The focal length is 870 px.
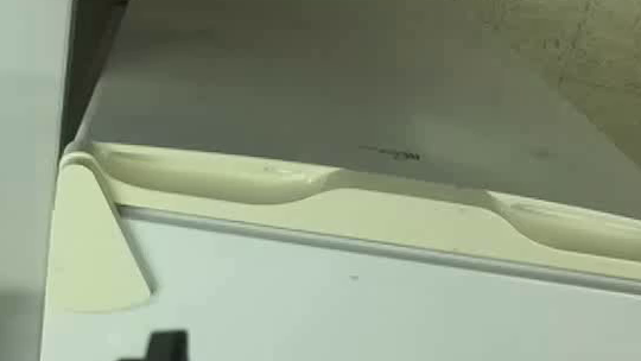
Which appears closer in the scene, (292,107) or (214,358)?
(214,358)

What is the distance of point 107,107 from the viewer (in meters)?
0.65

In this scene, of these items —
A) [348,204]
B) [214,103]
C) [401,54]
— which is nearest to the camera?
[348,204]

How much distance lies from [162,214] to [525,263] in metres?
0.26

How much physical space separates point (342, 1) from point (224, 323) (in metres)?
0.64

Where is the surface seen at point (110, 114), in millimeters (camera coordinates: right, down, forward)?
(-154, -48, 640)

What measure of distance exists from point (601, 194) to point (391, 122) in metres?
0.17

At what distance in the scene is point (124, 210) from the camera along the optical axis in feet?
1.93

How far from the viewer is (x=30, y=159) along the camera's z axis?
72.3 cm

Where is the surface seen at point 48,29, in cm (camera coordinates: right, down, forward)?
(-21.2, -11.7, 67.9)

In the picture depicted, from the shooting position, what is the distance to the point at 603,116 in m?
1.53

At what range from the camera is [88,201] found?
0.57 meters

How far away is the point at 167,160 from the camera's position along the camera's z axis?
59.7 cm

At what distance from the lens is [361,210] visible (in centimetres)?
60.5

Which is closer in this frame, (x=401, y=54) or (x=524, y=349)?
(x=524, y=349)

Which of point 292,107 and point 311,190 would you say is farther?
point 292,107

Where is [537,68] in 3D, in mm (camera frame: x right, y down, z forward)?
(355, -182, 1491)

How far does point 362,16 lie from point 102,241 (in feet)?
2.02

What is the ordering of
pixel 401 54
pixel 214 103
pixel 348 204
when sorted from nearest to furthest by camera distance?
pixel 348 204 → pixel 214 103 → pixel 401 54

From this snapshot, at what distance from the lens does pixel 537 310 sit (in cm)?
64.3

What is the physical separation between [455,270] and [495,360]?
0.292ft

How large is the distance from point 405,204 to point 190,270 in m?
0.16

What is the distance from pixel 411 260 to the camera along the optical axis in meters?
0.62
